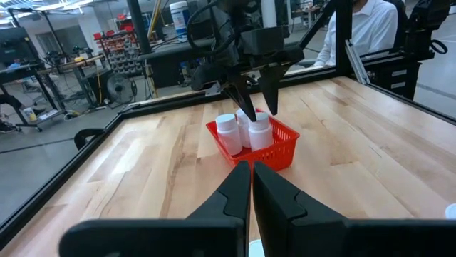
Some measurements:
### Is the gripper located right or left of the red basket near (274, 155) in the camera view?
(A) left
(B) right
A

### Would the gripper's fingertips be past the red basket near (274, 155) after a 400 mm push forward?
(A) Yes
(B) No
A

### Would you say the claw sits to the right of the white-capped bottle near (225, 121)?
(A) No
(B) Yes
B

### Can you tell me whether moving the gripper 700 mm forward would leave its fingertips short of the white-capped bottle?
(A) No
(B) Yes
A

